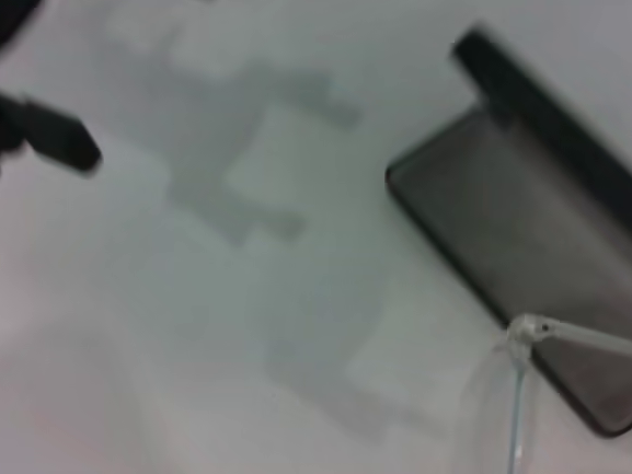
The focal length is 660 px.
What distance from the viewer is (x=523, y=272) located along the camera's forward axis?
1.026ft

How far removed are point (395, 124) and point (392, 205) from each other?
0.049 meters

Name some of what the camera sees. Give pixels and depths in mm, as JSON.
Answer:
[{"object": "case", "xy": [544, 280], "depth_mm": 310}]

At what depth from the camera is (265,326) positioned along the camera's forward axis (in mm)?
328

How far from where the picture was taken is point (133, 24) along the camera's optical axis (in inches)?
16.66

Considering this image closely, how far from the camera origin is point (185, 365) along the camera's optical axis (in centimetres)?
32.6

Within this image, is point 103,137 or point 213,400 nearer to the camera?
point 213,400

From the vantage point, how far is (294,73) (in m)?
0.387

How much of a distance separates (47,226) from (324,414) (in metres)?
0.187

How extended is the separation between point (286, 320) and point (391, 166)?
0.313ft

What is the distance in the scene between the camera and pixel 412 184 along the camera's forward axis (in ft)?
1.105

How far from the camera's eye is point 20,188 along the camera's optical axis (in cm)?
38.4

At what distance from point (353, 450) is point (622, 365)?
0.123m

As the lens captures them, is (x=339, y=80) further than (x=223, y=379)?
Yes

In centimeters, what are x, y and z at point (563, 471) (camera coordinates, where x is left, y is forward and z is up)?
(-10.4, 28.1, -9.9)

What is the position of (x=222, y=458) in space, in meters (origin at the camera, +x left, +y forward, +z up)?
(0.042, 0.304, -0.101)

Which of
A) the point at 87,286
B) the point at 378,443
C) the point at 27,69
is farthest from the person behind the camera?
the point at 27,69

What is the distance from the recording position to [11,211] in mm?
378
